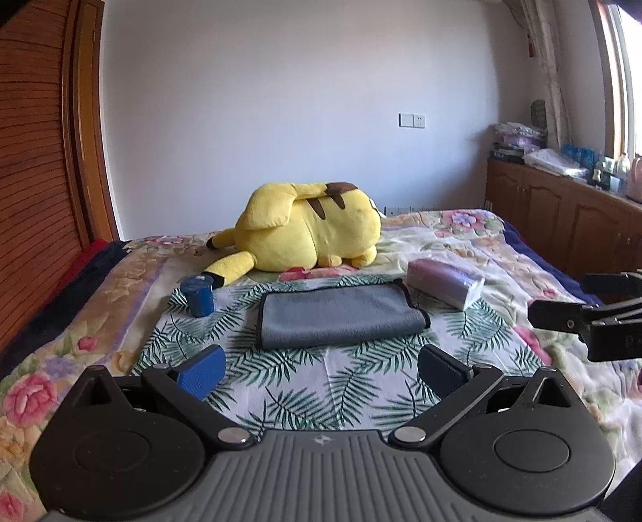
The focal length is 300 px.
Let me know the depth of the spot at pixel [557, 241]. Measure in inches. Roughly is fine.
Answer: approximately 48 in
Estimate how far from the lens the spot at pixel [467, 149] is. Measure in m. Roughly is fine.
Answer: approximately 1.70 m
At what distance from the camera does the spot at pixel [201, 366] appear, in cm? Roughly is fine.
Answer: approximately 11 cm
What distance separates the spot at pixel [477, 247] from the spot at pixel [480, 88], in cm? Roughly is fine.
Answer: approximately 142 cm
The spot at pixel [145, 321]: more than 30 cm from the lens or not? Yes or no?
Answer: yes
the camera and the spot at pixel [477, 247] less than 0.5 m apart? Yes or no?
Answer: no
